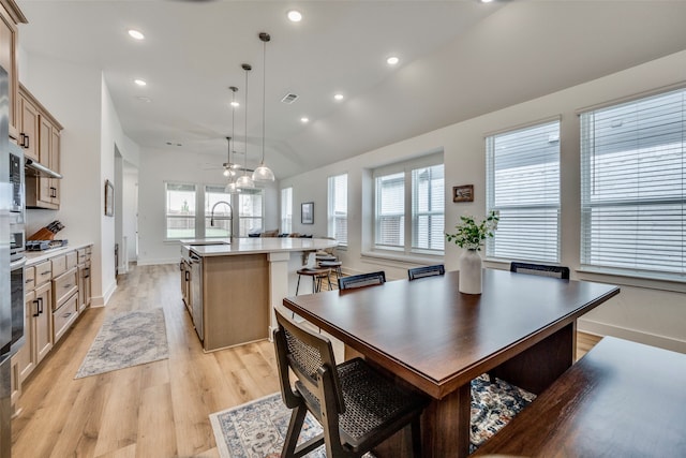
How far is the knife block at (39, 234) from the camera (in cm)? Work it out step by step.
Opposite edges: (27, 237), (54, 236)
Physical span ≈ 31.0 cm
Apparent span = √((54 - 27)² + (237 - 236)²) = 27 px
Focal length ≈ 300 px
Depth = focal length · physical span / apparent span = 300 · 31.0 / 27 = 344.4 cm
